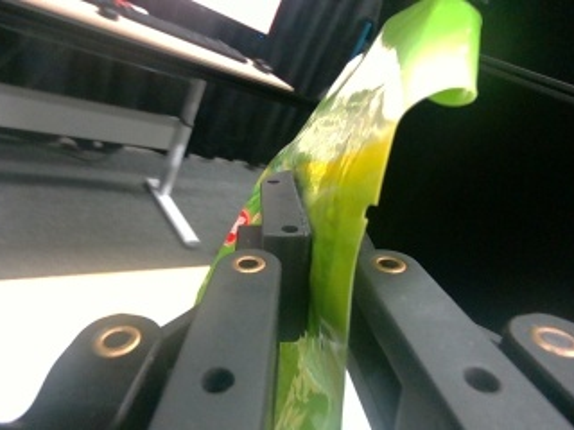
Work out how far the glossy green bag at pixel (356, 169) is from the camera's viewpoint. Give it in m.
Roughly 0.078 metres.
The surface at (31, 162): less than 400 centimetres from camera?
yes
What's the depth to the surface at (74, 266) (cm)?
The depth is 122.5 centimetres.
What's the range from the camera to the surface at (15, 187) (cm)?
Around 143.1 centimetres.
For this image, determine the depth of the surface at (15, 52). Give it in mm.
Roughly 1401 millimetres from the viewpoint.
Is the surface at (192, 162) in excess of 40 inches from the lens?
yes
